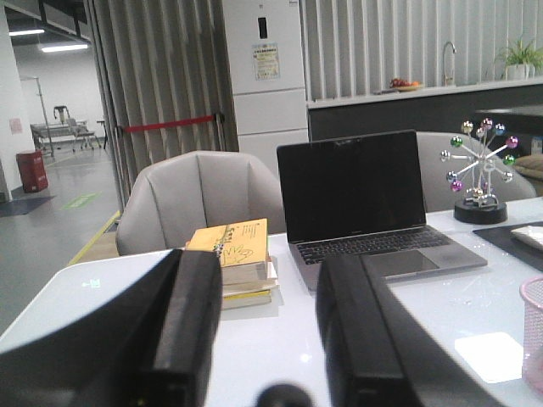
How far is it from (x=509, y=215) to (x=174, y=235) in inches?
32.70

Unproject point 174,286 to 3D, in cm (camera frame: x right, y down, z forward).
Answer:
(-2.3, 2.3, 9.6)

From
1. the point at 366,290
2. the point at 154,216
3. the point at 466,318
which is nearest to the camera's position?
the point at 366,290

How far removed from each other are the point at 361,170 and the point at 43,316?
0.629 metres

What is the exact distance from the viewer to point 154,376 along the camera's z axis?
0.072 metres

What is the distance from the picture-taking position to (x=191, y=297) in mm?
93

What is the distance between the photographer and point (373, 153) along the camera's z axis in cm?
86.7

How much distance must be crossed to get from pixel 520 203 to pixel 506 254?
0.333 metres

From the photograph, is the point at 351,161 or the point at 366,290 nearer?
the point at 366,290

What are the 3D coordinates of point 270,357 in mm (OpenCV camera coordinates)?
(-3, 214, 517)

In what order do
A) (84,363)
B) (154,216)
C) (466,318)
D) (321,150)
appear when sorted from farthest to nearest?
(154,216), (321,150), (466,318), (84,363)

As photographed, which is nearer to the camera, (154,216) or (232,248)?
(232,248)

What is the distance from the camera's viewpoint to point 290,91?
3.297 meters

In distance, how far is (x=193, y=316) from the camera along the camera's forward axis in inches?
3.40

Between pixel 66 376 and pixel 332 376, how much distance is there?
0.165 ft

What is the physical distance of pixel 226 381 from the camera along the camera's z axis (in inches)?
19.02

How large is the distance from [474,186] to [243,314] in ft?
2.009

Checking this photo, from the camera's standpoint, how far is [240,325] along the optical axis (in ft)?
1.956

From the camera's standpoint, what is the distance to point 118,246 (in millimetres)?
1044

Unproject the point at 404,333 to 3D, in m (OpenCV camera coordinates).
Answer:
(0.026, 0.030, 0.084)

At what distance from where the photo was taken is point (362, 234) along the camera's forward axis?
868mm

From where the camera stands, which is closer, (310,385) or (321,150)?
(310,385)

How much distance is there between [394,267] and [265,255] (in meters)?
0.225
